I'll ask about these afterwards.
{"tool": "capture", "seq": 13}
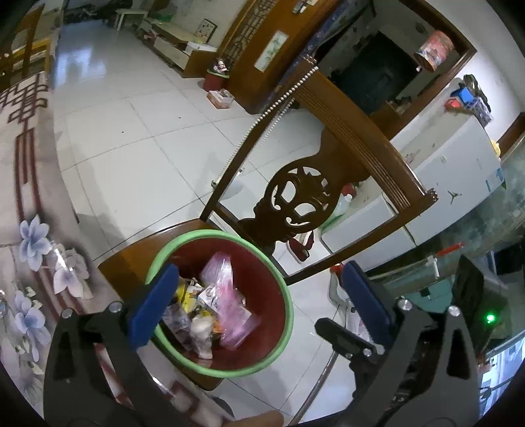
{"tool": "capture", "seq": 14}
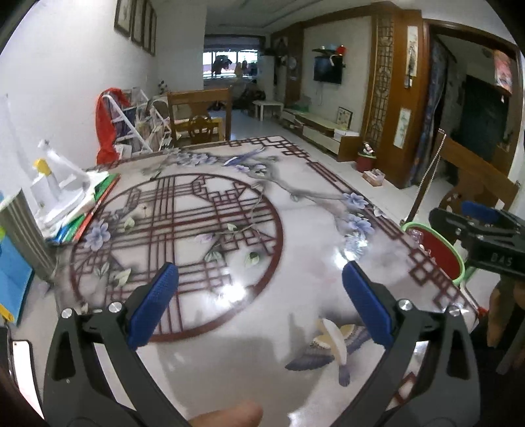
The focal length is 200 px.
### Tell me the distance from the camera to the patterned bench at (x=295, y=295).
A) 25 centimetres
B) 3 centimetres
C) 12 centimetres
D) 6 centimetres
A)

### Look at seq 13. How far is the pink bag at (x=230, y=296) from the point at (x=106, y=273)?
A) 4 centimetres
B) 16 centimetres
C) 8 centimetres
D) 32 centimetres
D)

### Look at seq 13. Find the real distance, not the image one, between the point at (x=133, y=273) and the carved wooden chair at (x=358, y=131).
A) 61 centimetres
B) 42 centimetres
A)

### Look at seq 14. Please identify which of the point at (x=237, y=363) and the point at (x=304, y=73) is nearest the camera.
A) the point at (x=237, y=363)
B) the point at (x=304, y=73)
A)

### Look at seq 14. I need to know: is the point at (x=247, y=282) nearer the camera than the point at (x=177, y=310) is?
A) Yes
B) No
B)

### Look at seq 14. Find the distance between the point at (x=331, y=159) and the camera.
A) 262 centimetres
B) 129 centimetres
A)

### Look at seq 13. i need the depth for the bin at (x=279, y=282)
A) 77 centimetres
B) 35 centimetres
B)

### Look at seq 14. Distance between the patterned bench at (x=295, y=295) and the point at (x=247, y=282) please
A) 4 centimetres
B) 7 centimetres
B)

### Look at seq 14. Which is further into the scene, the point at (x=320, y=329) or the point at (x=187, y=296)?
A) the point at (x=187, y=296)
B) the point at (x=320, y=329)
A)

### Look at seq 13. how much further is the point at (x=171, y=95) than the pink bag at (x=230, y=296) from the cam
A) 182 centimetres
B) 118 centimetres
B)

